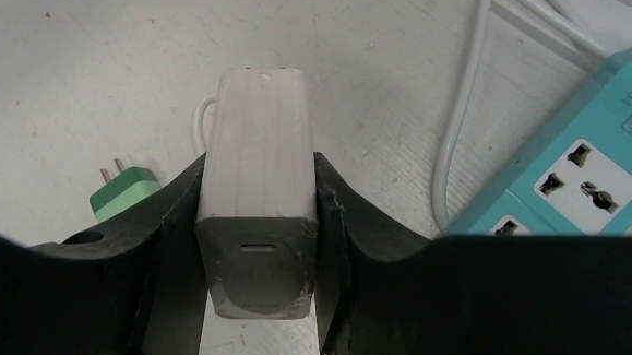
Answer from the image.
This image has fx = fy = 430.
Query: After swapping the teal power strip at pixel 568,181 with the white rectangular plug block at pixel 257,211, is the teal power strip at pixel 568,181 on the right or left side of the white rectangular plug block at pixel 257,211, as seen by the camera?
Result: left
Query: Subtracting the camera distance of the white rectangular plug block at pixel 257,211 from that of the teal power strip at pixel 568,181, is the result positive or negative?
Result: positive
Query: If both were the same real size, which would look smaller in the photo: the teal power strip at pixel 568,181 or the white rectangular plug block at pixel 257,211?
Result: the teal power strip
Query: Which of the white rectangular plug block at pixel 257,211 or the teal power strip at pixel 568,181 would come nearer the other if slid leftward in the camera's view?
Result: the teal power strip
